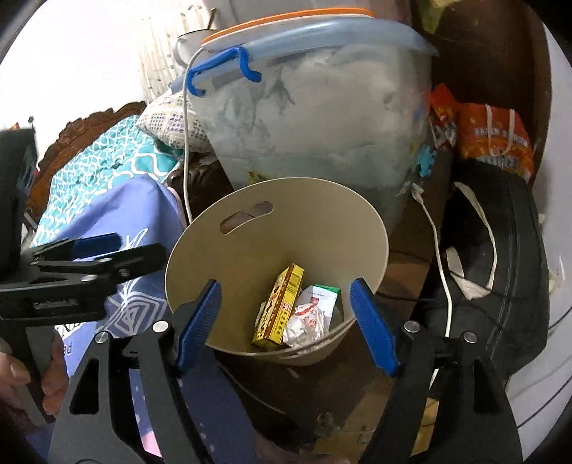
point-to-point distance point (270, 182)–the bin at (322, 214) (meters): 0.08
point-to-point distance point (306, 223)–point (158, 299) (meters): 0.20
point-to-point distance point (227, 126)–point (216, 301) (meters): 0.34
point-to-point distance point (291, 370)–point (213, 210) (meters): 0.26
